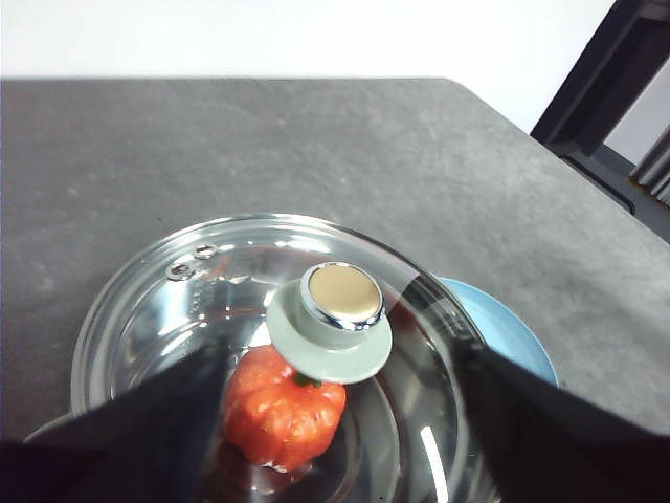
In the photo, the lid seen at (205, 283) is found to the left of the gripper.
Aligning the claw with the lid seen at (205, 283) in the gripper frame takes 9.5 cm left and 6.3 cm down.
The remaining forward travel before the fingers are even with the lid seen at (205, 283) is 18.5 cm.
